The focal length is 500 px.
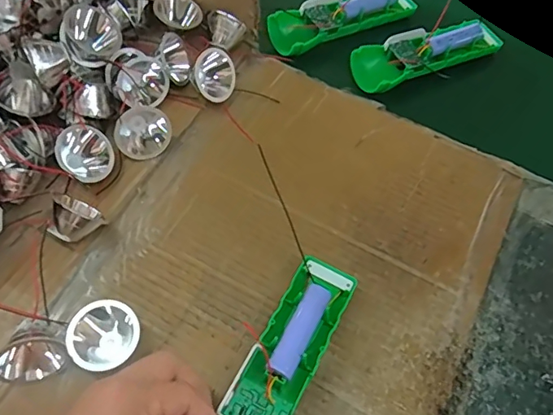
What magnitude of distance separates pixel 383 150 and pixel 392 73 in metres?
0.083

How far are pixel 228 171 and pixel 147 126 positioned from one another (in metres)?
0.075

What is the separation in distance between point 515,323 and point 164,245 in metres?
0.261

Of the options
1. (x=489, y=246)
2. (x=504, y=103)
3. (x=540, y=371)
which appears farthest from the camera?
(x=504, y=103)

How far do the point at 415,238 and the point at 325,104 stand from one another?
13.9cm

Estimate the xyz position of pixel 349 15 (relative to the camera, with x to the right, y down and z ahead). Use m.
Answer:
(0.068, -0.179, 0.463)

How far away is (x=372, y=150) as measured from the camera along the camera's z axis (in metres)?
0.413

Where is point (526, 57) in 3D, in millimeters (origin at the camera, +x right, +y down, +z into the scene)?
(245, -147, 484)

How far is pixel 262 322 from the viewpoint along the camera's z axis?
345 mm

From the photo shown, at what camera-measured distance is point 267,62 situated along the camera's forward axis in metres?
0.449

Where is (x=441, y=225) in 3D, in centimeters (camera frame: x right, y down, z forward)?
(12.7, 1.4, 38.3)

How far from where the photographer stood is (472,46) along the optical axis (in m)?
0.461

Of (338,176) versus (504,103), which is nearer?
(338,176)

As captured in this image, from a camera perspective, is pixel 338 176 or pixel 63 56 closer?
pixel 63 56

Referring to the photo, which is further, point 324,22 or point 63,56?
point 324,22

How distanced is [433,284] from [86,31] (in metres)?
0.320

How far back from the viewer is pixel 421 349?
1.117 ft

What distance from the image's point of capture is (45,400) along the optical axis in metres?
0.314

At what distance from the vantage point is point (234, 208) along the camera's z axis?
38.5 centimetres

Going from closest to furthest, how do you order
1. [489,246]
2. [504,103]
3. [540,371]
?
[540,371] → [489,246] → [504,103]

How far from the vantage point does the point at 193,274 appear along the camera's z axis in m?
0.361

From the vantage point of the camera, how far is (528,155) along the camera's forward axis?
0.428 metres

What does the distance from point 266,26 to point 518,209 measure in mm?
273
